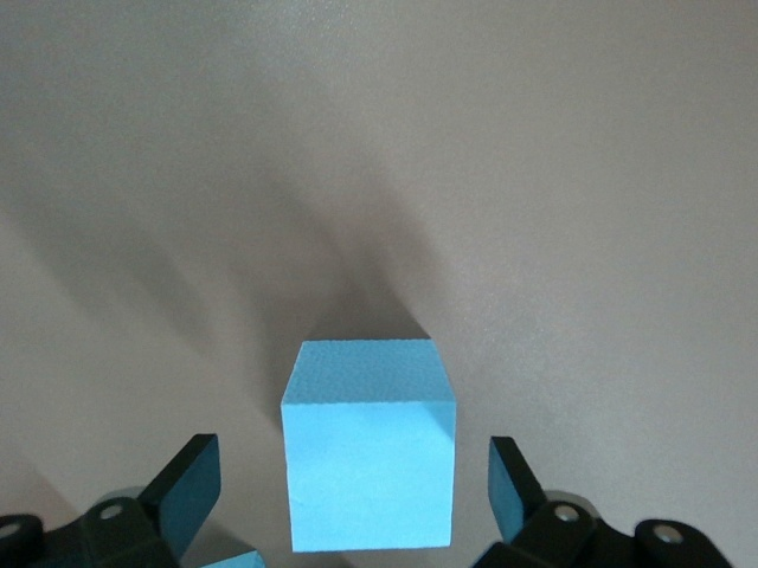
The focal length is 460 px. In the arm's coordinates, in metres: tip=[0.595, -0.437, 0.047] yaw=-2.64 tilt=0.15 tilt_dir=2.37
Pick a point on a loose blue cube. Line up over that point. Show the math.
Loose blue cube: at (370, 444)
Spot straight below the gripper: (353, 462)
Error right in the image: about 0.007 m
Error up in the image: about 0.010 m
Image right, in the arm's axes = (cos(yaw), sin(yaw)) = (cos(-2.64), sin(-2.64)) = (-0.877, -0.481)
Image up, in the arm's axes = (-sin(yaw), cos(yaw)) = (0.481, -0.877)
Move = error right * image right + error up * image up = 0.007 * (-0.877, -0.481) + 0.010 * (0.481, -0.877) = (-0.001, -0.012) m
Target = tip + move = (0.595, -0.437) + (-0.001, -0.012) = (0.594, -0.449) m
Length of the move = sqrt((-0.001)^2 + (-0.012)^2) = 0.012 m
Lined up before moving (within 0.02 m)? 0.012 < 0.02, so yes
